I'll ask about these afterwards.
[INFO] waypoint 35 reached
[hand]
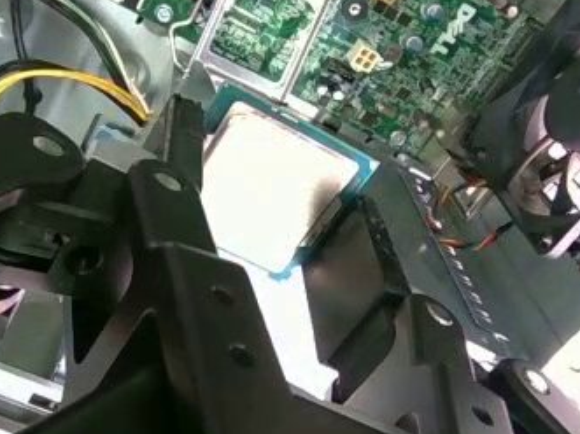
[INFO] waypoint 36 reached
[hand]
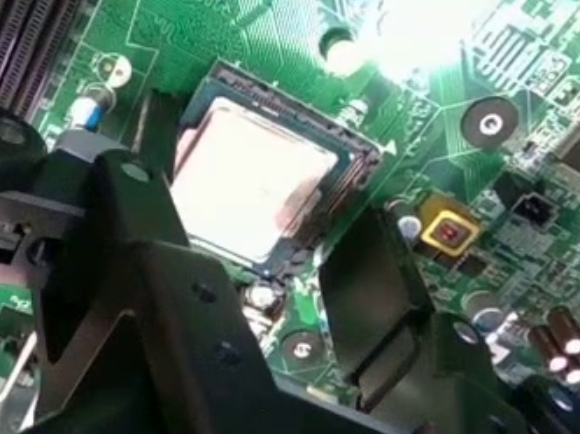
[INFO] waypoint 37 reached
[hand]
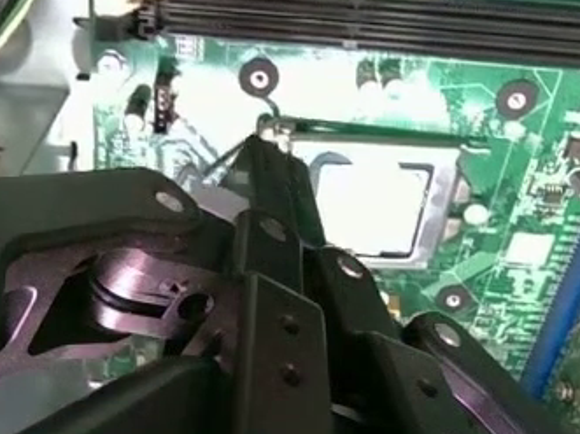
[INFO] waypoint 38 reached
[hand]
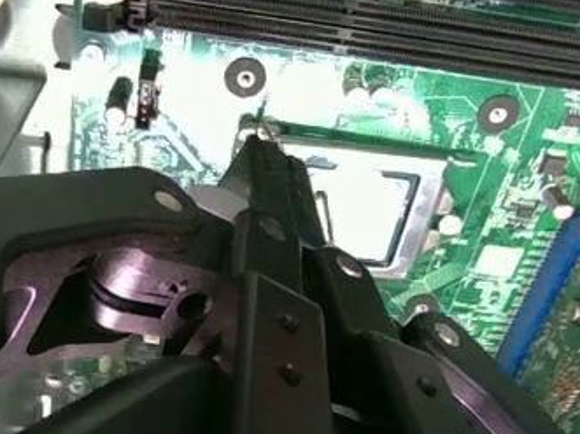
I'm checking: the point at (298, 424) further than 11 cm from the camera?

no

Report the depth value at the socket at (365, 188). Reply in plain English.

The socket at (365, 188) has a depth from the camera of 21.7 cm.

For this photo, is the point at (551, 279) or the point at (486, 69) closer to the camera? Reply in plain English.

Of the point at (551, 279) and the point at (486, 69), nearest the camera position is the point at (486, 69).

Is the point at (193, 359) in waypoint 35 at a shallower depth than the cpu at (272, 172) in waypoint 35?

yes

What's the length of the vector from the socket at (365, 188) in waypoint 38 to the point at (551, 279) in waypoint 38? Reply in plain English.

The point at (551, 279) in waypoint 38 lies at a distance from the socket at (365, 188) in waypoint 38 of about 7.3 cm.

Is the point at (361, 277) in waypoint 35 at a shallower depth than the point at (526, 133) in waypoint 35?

yes

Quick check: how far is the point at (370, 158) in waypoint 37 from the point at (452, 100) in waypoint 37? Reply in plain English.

A string stretched from the point at (370, 158) in waypoint 37 to the point at (452, 100) in waypoint 37 would measure 2.9 cm.

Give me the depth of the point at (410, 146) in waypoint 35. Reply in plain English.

The scene depth at the point at (410, 146) in waypoint 35 is 36.5 cm.

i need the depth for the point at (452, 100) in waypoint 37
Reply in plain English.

The photo places the point at (452, 100) in waypoint 37 at a depth of 21.0 cm.

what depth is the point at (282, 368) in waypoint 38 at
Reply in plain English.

Relative to the camera, the point at (282, 368) in waypoint 38 sits at a depth of 8.5 cm.

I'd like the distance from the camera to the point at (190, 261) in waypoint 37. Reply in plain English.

The point at (190, 261) in waypoint 37 sits 11.2 cm from the camera.

